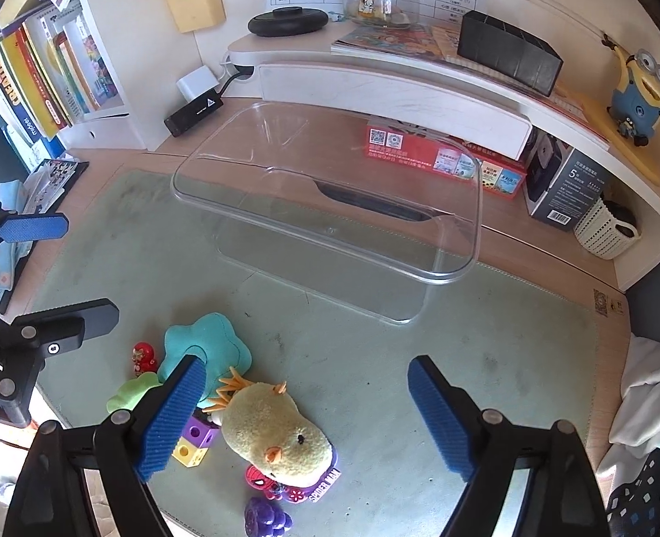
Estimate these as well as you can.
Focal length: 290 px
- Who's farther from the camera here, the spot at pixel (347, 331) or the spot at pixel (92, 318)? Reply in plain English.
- The spot at pixel (347, 331).
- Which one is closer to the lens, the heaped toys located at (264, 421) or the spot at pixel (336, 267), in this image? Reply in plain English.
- That's the heaped toys located at (264, 421).
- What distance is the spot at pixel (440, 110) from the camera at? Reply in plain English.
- Somewhere near 7.5 inches.
